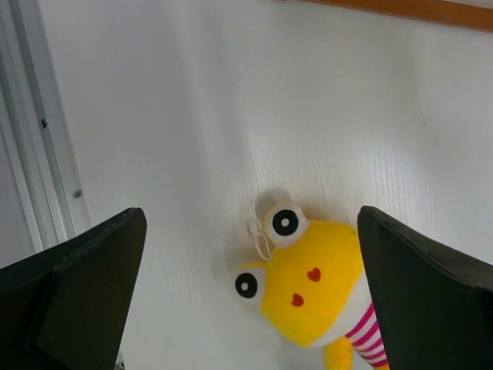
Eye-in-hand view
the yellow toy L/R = Right.
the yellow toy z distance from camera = 31.7 centimeters.
